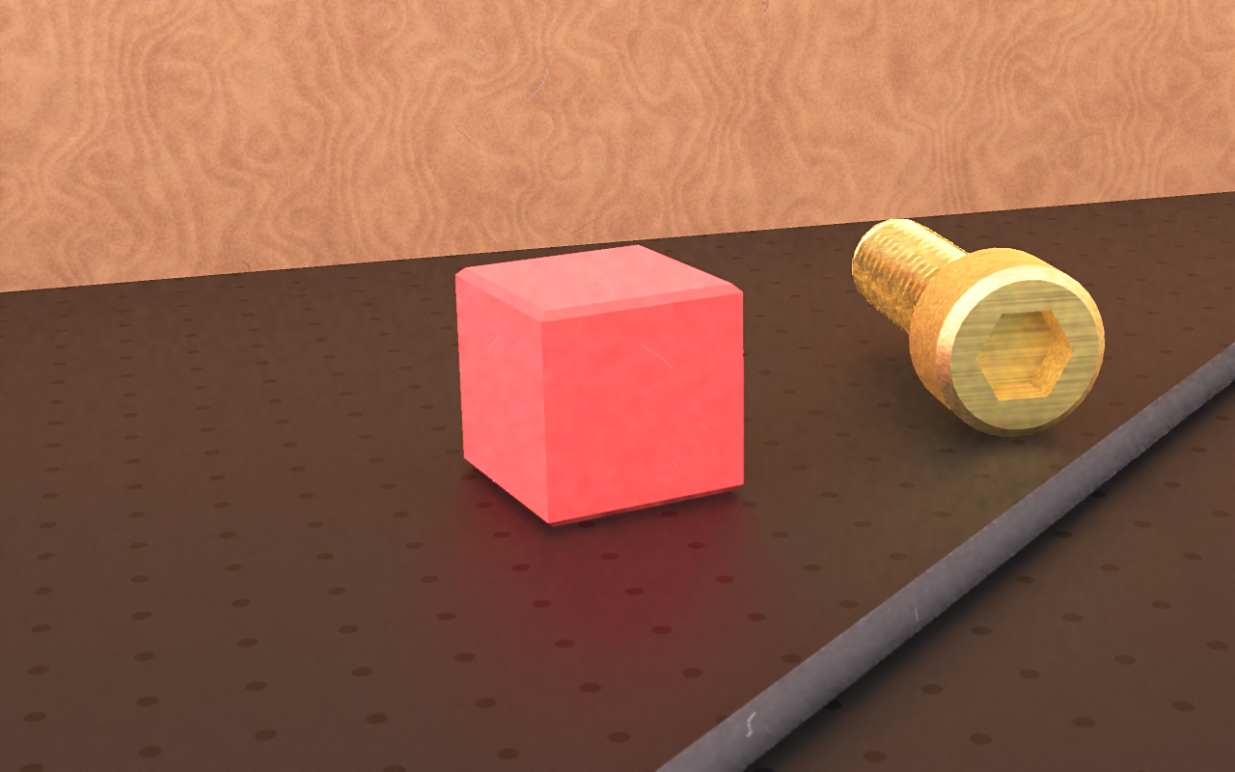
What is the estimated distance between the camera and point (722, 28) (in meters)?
0.47

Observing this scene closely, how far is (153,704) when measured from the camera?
0.743 ft

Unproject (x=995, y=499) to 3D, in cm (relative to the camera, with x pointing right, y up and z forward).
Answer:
(6.1, -1.8, 28.9)

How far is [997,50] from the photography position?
48.7cm

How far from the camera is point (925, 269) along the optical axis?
0.34 metres

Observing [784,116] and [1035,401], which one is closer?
[1035,401]

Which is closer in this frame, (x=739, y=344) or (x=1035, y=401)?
(x=739, y=344)

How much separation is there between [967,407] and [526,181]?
0.18 meters

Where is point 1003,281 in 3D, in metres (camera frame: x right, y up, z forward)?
(0.066, 0.018, 0.307)

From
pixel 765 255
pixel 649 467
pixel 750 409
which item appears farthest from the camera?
pixel 765 255

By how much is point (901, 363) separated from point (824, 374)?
18mm

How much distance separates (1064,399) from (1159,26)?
0.22 meters

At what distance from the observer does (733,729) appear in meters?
0.20

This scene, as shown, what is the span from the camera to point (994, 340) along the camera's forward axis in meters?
0.32

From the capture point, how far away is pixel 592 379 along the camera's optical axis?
0.28 meters

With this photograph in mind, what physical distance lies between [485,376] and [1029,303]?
94mm

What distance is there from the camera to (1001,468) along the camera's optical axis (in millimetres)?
302

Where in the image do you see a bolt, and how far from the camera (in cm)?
(984,326), 30.8 cm
